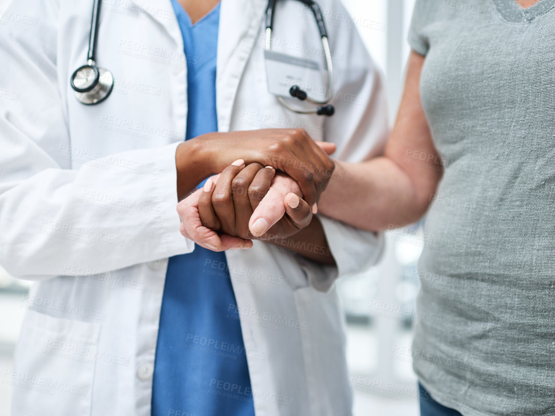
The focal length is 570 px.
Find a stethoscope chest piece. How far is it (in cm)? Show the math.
Pixel: (91, 84)
Edge pixels: (70, 85), (112, 83)
Apparent size = sqrt((112 - 70)**2 + (85 - 83)**2) = 42 px
Real size ~ 5.0 cm
Depth = focal length * real size / apparent size = 570 * 5.0 / 42 = 67.9 cm
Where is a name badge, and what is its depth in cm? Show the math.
Pixel: (293, 75)
Edge pixels: (265, 66), (323, 85)
Apparent size = sqrt((323 - 265)**2 + (85 - 66)**2) = 61 px
Real size ~ 8.1 cm
Depth = focal length * real size / apparent size = 570 * 8.1 / 61 = 75.7 cm
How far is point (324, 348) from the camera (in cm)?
75.0
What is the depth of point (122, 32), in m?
0.71
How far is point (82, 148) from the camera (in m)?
0.69
